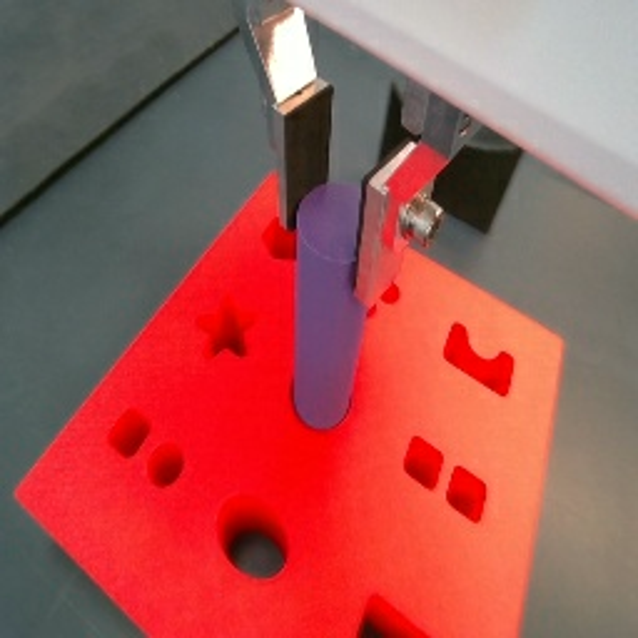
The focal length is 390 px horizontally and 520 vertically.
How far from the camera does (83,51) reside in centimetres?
37.5

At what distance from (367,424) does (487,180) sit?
0.221 meters

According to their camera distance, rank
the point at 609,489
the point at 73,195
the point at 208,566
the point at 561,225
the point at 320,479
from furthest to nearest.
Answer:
the point at 561,225
the point at 73,195
the point at 609,489
the point at 320,479
the point at 208,566

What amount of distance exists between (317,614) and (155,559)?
3.00 inches

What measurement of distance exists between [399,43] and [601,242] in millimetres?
402

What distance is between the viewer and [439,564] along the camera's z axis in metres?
0.186

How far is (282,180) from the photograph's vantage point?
0.143 m

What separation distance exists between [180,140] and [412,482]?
33.6 cm

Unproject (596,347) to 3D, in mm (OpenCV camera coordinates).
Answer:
(232, 16, 314)

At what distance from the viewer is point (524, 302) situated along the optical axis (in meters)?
0.331

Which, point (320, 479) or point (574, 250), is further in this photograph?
point (574, 250)

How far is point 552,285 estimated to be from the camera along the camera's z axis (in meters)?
0.342

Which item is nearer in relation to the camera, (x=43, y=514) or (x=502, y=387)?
(x=43, y=514)

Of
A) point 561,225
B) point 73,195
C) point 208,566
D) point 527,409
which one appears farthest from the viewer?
point 561,225

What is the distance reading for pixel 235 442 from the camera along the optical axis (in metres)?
0.206

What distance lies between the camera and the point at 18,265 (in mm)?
310

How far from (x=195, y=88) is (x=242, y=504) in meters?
0.375

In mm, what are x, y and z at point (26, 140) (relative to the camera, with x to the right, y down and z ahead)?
(-251, -119, 339)

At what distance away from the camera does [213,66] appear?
0.466 metres

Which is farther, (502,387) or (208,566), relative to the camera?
(502,387)

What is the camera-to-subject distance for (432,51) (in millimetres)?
66

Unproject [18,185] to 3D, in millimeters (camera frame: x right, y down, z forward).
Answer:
(-253, -88, 333)

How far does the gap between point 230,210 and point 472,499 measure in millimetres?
262
